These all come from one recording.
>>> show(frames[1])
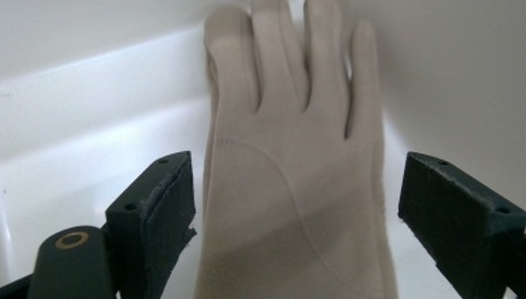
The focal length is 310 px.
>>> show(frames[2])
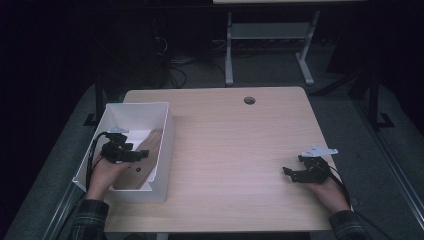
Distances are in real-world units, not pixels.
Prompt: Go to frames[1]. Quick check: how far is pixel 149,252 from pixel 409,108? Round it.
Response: 17cm

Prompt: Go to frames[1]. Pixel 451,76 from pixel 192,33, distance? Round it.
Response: 15cm

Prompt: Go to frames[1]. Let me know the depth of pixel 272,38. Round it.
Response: 18cm

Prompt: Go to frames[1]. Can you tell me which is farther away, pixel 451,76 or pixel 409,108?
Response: pixel 409,108

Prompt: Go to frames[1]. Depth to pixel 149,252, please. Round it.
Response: 7cm

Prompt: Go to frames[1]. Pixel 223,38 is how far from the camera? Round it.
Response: 18cm

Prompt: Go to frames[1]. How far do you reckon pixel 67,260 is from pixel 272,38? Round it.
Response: 15cm

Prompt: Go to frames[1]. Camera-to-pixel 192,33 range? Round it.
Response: 20cm

